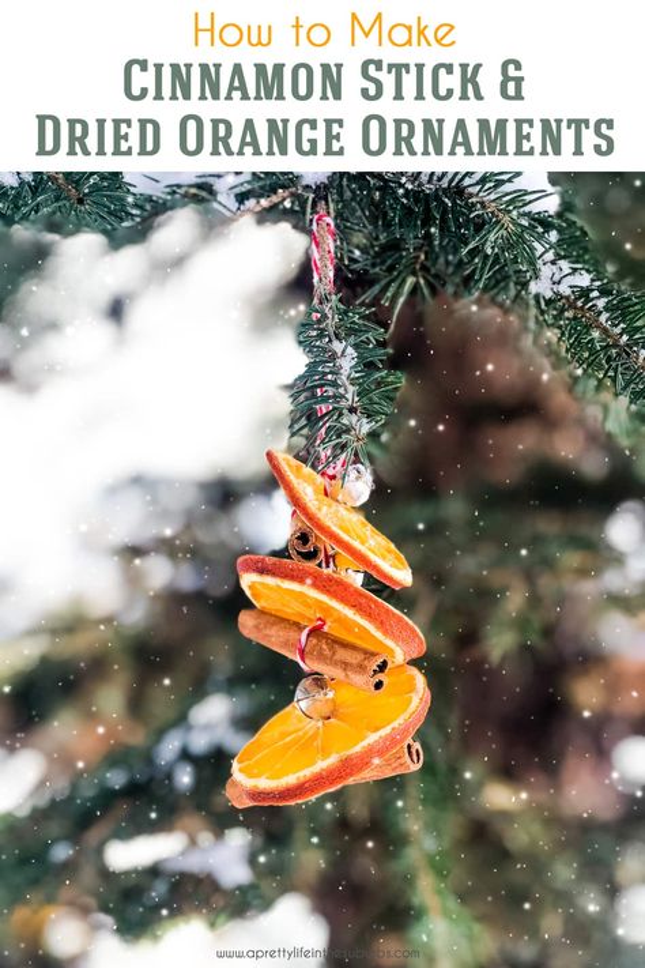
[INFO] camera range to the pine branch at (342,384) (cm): 44.8
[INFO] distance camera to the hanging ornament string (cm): 45.8
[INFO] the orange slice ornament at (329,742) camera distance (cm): 44.4
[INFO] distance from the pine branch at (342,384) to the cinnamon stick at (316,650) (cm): 8.8
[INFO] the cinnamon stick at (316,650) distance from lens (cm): 44.4
